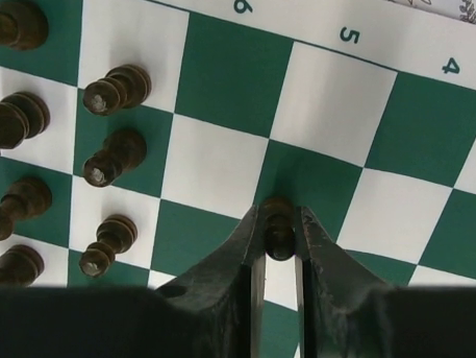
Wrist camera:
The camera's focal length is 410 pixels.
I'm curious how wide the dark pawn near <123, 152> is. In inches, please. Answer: Roughly 0.5 inches.
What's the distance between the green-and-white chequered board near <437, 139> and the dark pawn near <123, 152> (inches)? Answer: Roughly 4.5 inches.
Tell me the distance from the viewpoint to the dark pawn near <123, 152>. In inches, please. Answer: Roughly 5.7 inches.
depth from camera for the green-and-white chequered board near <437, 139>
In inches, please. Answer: Roughly 5.9 inches.
